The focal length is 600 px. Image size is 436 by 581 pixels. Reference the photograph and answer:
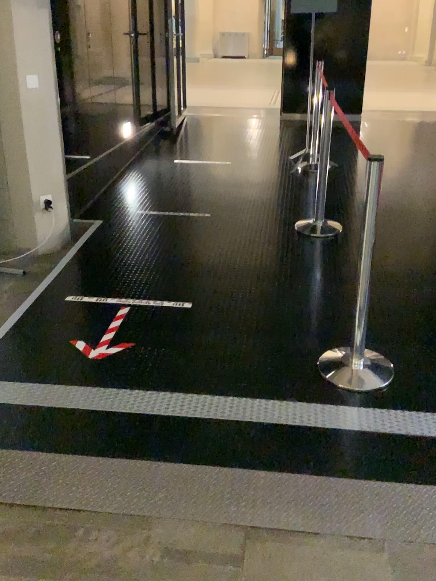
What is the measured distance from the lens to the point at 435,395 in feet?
8.70

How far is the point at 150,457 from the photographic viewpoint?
7.63 ft

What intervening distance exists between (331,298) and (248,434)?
1240 mm

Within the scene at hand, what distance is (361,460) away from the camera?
7.54 feet

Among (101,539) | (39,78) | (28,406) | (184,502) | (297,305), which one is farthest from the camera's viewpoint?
(39,78)

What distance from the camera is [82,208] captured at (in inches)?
197

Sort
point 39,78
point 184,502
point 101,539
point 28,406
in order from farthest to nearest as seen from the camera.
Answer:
1. point 39,78
2. point 28,406
3. point 184,502
4. point 101,539

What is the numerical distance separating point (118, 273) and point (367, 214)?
190cm

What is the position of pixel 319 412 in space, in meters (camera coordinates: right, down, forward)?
(0.43, 0.51, 2.54)

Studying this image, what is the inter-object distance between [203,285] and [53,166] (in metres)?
1.54

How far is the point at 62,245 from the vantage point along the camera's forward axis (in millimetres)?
4527

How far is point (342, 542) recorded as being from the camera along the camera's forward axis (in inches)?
77.8

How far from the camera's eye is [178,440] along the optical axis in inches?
95.0

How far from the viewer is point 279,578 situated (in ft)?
6.09

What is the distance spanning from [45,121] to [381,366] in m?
2.83

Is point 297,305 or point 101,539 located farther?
point 297,305

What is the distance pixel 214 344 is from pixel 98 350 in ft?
1.88

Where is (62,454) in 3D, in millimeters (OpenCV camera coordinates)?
(-592, 624, 2343)

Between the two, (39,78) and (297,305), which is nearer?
(297,305)

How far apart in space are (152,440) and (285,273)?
1.66 metres

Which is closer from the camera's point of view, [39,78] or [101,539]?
[101,539]

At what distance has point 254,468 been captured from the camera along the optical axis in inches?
89.3

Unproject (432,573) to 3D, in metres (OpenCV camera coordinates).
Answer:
(0.66, 0.87, 1.87)
